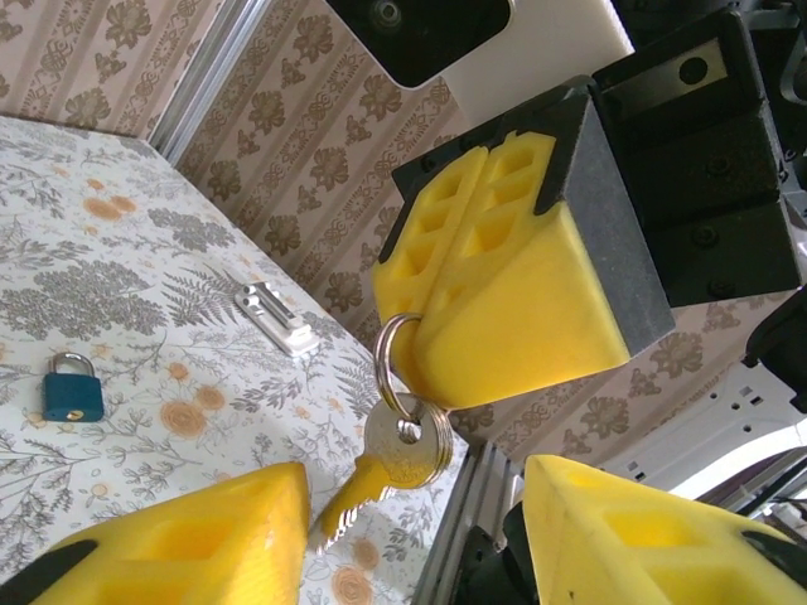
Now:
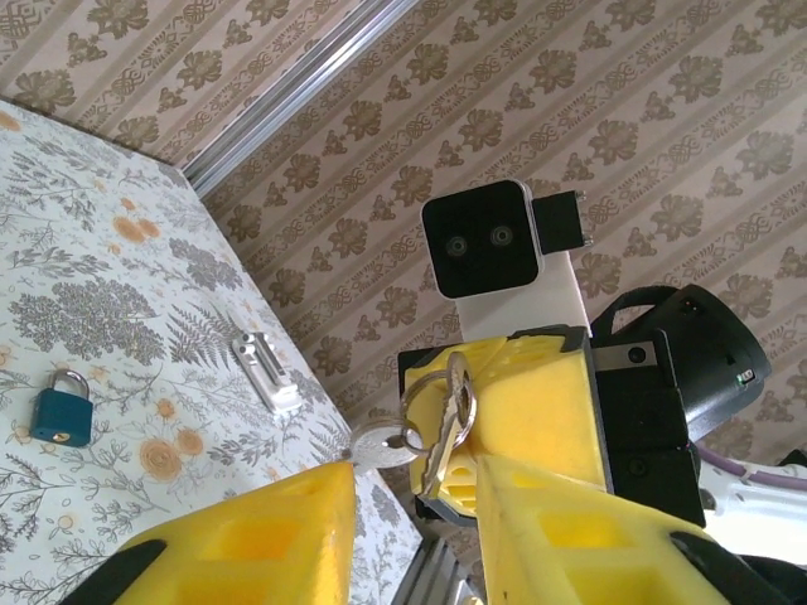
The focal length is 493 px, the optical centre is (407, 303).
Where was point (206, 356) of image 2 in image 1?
[210, 315]
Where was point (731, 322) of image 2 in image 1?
moved
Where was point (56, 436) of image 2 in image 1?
[69, 415]
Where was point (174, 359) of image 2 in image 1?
[177, 324]
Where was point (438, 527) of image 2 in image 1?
[483, 432]
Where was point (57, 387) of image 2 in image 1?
[60, 370]
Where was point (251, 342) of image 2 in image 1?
[253, 293]
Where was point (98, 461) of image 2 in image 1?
[120, 431]
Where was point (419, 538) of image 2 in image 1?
[465, 445]
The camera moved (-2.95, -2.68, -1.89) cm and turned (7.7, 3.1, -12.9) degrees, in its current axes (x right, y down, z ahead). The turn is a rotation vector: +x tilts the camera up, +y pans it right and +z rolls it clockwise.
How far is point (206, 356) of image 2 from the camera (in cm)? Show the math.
Same point in image 1: (210, 315)
Lens distortion: small
Without the rotation = (210, 315) rotated by (-7.7, -3.1, 12.9) degrees = (172, 333)
Parallax in x = 172 - 206 = -34 px
Pixels from centre = 172 - 407 = -235 px
Depth = (focal length × move right - pixels from centre × move ahead) / parallax = (493 × (-2.95) - (-235) × (-1.89)) / (-34) = (-1454.35 - 444.15) / (-34) = -1898.5 / (-34) = 55.8 cm
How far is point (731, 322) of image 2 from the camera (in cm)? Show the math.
Same point in image 1: it moved, so can't triangulate
Depth by eye ≈ 22.3 cm
